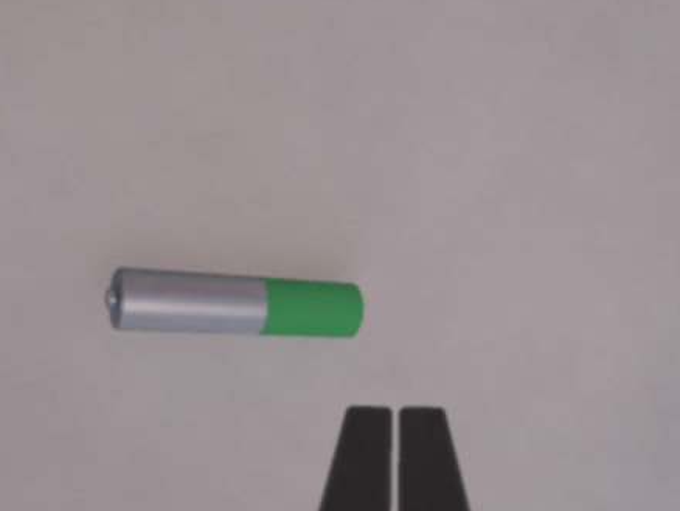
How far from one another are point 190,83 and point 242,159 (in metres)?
0.016

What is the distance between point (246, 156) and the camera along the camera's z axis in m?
0.148

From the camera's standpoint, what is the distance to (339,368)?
0.565ft

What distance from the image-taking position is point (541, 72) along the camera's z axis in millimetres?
165

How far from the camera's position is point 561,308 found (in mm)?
190

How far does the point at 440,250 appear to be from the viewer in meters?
0.171

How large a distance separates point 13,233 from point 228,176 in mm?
36

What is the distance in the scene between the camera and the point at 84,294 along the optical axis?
14.6cm

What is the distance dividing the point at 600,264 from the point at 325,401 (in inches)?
2.74

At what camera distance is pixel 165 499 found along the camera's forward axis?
0.167 metres

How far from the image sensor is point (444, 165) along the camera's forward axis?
6.47 inches

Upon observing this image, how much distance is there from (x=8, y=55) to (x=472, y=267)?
0.095 m

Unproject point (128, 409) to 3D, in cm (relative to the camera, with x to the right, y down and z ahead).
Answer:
(-3.9, 2.8, 15.7)

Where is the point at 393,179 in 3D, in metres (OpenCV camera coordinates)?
(0.010, -0.014, 0.161)
